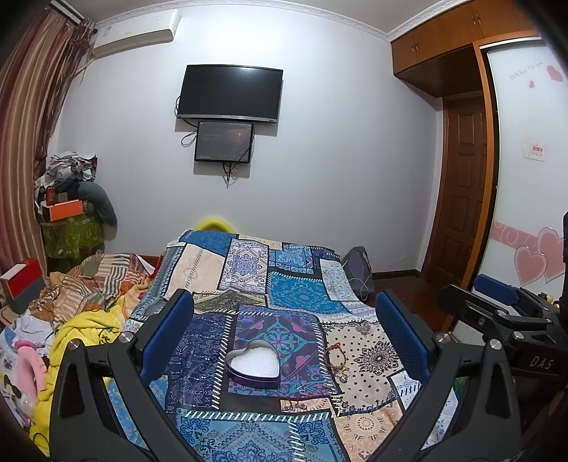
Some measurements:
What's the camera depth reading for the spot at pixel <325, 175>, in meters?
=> 1.67 metres
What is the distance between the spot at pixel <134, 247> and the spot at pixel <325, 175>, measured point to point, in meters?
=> 1.68 metres
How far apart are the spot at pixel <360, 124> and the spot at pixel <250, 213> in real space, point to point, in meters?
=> 1.18 metres
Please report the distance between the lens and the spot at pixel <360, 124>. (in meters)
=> 1.61 metres
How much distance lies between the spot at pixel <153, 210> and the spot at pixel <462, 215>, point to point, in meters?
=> 2.66 metres
